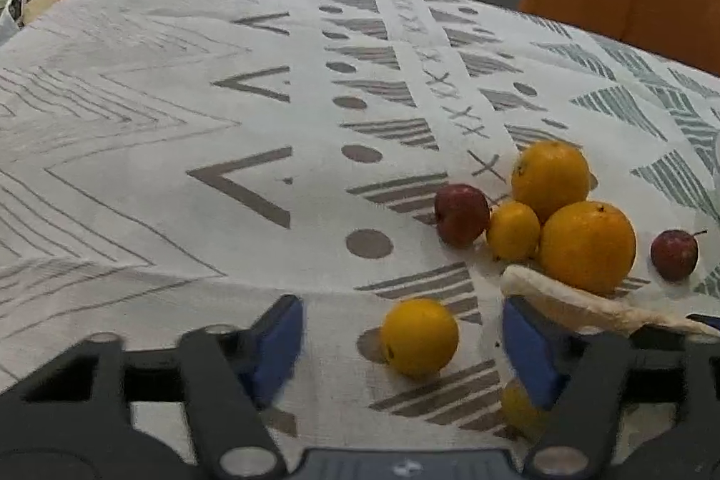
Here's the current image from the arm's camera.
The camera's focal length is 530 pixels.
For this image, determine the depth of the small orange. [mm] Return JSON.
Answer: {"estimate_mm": 156}
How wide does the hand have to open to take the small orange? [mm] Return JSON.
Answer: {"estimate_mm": 25}
